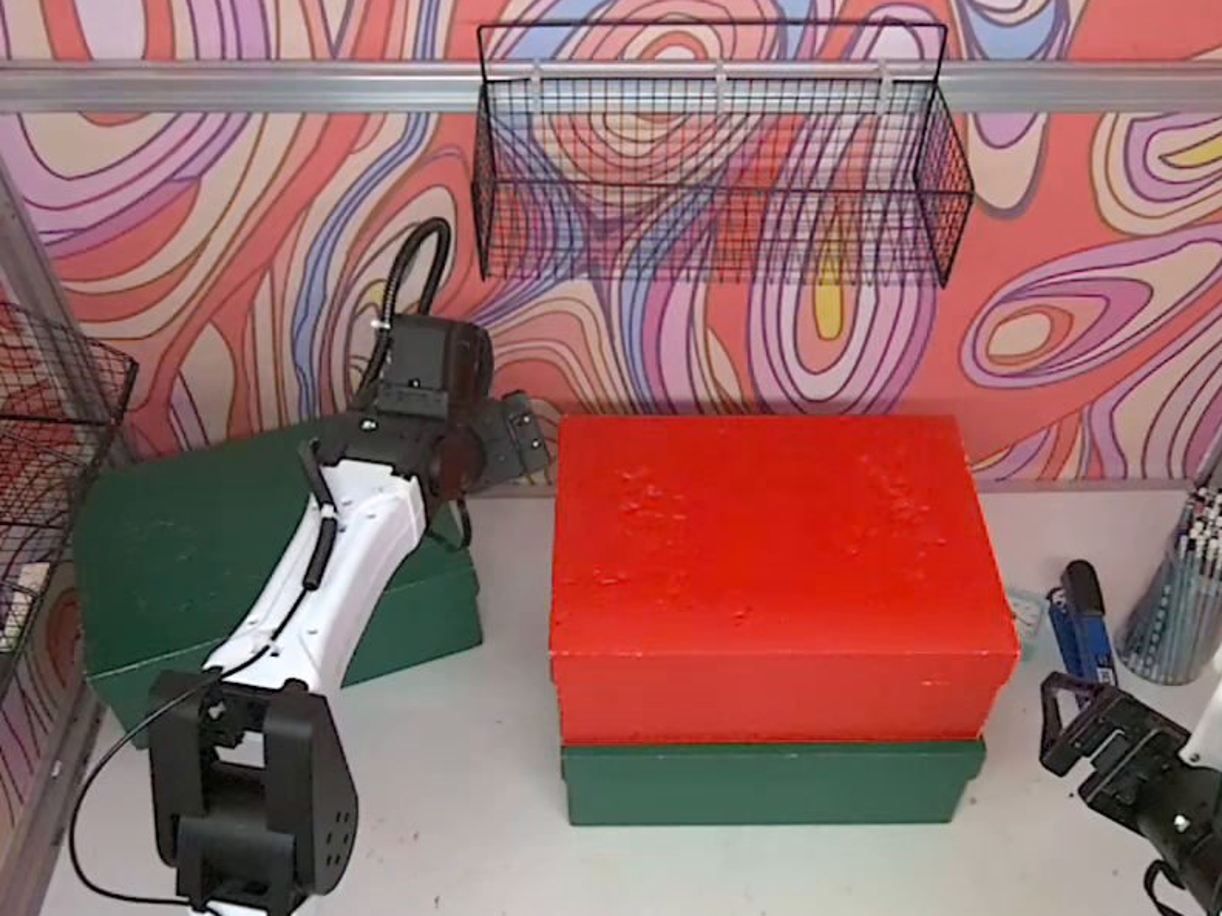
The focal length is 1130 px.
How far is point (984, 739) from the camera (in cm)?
88.9
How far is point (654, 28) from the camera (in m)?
0.904
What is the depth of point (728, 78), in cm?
87.9
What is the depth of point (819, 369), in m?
1.159
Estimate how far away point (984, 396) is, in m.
1.183
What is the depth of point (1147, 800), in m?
0.669
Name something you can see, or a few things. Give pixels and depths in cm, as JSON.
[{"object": "red shoebox", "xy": [706, 587], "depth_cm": 83.0}, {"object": "teal square clock", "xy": [1032, 629], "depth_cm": 107.9}, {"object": "blue black stapler", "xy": [1077, 614], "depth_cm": 107.6}, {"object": "mesh cup of pencils", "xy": [1188, 615], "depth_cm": 100.4}]
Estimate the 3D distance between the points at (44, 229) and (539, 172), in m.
0.448
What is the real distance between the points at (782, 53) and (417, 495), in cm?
50.3
